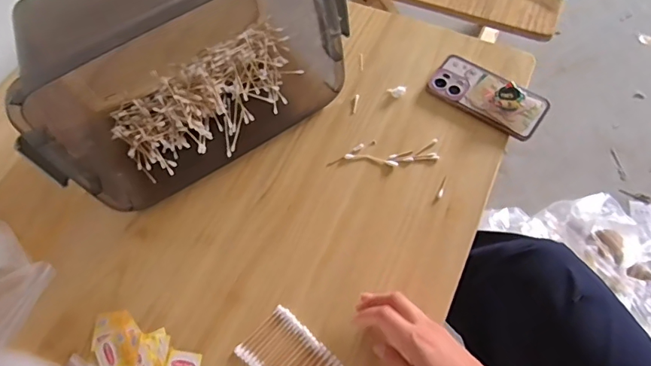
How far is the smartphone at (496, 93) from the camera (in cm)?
66.3
